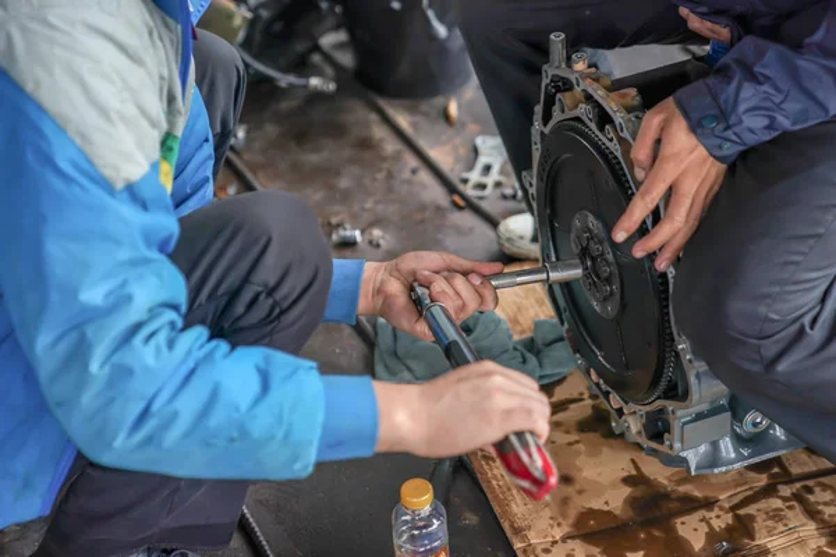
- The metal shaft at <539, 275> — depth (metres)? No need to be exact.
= 1.51
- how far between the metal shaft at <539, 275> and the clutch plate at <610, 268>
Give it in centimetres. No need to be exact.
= 8
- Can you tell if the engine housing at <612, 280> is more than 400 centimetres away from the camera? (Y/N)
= N
